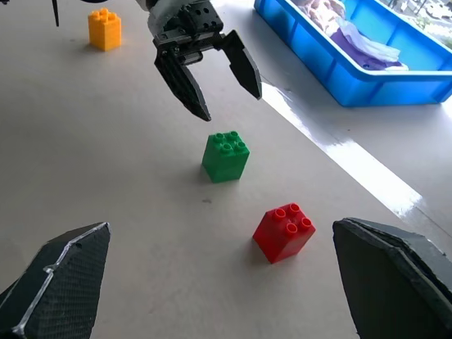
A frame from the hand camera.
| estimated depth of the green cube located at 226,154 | 0.294 metres |
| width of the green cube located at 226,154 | 0.045 metres |
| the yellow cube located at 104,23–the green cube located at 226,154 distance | 0.259 metres |
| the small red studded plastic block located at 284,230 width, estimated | 0.046 metres |
